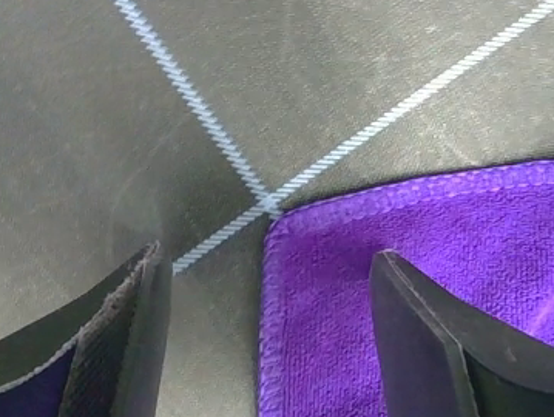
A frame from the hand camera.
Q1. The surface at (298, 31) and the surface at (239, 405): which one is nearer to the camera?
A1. The surface at (298, 31).

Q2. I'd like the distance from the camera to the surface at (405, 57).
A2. ~14.7 cm.

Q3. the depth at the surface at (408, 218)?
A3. ~15.5 cm.

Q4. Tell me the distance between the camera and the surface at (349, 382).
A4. ~16.6 cm.

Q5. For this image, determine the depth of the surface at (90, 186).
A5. ~14.8 cm.

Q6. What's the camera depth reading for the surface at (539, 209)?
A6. ~15.8 cm.

